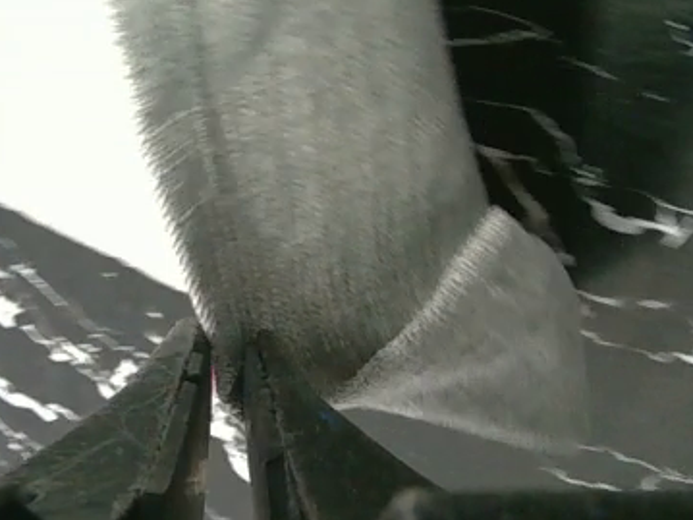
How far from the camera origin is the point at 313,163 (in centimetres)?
14.7

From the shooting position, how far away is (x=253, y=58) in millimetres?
140

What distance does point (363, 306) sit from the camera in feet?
0.519

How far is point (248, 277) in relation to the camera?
142 millimetres

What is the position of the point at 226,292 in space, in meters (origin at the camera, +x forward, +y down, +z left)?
(0.140, 0.005, 0.020)

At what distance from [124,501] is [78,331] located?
0.932 ft

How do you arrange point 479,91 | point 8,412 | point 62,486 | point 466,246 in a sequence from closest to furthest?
point 62,486
point 466,246
point 479,91
point 8,412

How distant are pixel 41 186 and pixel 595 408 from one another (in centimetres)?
20.3

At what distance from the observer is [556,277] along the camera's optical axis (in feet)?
0.671

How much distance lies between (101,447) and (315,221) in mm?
71

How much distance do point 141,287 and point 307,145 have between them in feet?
0.563

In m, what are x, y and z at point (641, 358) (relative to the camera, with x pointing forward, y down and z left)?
(0.218, 0.024, -0.072)

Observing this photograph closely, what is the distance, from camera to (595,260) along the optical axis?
20.9 cm

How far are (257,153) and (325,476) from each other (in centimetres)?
7.4

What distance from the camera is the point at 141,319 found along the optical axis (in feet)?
1.019

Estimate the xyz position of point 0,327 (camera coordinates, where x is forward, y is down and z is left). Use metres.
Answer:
(0.366, 0.031, 0.158)

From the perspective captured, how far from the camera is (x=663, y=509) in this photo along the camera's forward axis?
35mm

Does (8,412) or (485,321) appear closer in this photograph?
(485,321)

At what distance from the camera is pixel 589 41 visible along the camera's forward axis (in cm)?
18.4

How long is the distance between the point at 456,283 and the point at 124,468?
0.343 feet

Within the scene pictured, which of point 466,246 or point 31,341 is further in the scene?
point 31,341

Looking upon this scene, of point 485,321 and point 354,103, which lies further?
point 485,321

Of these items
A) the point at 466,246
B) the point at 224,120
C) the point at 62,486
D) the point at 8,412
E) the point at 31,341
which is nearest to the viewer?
the point at 62,486
